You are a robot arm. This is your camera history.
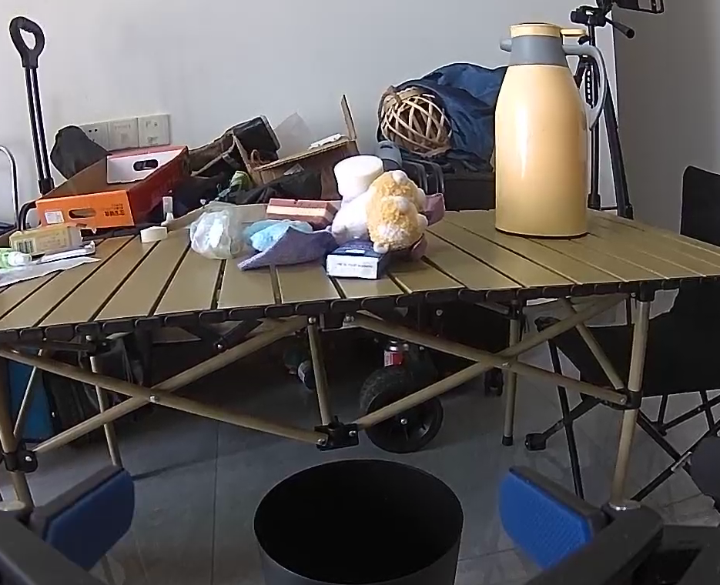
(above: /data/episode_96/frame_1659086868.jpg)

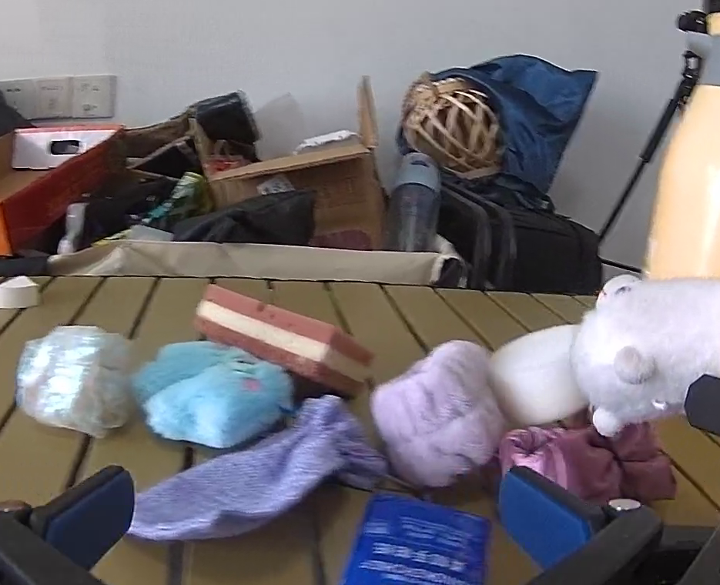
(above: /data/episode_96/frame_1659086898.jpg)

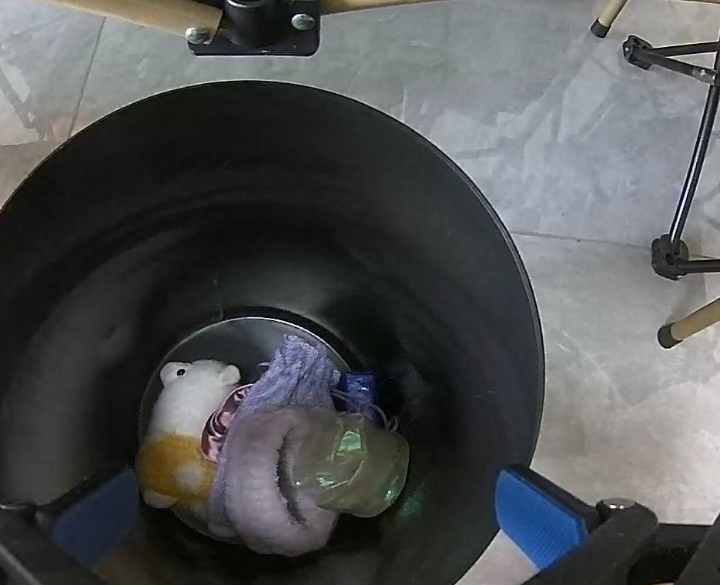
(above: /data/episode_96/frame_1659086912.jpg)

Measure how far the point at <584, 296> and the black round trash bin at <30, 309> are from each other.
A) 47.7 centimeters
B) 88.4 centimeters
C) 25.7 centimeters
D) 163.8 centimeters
A
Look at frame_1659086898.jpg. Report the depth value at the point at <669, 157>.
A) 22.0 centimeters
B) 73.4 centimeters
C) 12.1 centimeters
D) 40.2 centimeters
D
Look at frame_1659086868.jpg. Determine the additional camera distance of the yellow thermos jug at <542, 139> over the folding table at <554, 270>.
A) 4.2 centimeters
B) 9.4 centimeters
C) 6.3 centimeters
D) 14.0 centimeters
D
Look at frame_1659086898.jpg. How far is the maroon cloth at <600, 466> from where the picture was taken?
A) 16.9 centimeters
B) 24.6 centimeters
B
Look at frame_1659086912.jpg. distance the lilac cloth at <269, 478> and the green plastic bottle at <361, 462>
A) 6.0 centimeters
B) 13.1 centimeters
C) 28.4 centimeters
A
